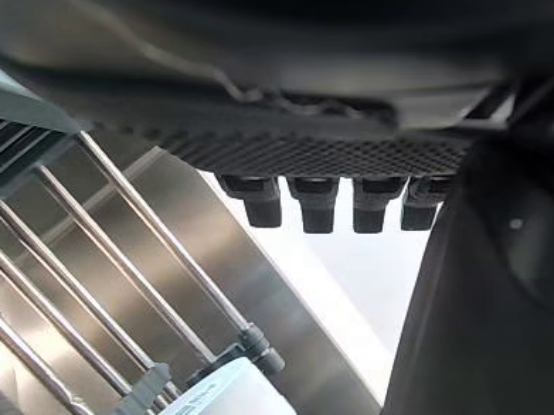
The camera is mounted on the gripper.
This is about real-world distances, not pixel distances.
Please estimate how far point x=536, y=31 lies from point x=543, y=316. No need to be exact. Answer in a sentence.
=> The actual distance between point x=536, y=31 and point x=543, y=316 is close to 29 mm.
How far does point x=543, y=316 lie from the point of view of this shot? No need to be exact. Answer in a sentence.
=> Point x=543, y=316 appears at a camera distance of 42 mm.
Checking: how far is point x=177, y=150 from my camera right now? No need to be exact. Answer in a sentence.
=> Point x=177, y=150 sits 87 mm from the camera.
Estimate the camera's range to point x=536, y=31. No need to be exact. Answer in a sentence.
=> The camera sees point x=536, y=31 at a depth of 41 mm.
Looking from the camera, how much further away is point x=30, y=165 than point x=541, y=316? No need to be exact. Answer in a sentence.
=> The camera's distance to point x=30, y=165 is greater than its distance to point x=541, y=316 by 218 mm.
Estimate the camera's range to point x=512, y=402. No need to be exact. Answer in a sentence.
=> The distance between the lens and point x=512, y=402 is 44 mm.
